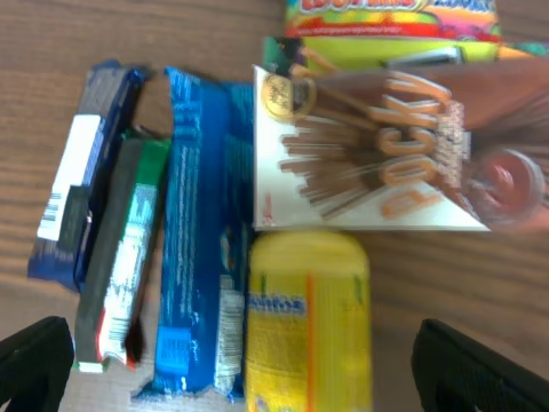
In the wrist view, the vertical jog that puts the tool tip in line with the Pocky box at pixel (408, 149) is 2.5 cm up.
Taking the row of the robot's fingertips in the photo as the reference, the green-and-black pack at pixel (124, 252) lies above it.
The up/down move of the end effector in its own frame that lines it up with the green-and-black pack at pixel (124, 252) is 3.6 cm down.
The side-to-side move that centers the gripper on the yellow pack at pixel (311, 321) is 3.1 cm right.
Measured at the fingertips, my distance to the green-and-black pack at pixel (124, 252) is 11.8 cm.
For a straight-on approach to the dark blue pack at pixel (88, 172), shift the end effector 8.2 cm left and 0.0 cm up.
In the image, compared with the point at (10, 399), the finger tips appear higher.
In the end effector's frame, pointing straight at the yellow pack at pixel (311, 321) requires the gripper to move down.
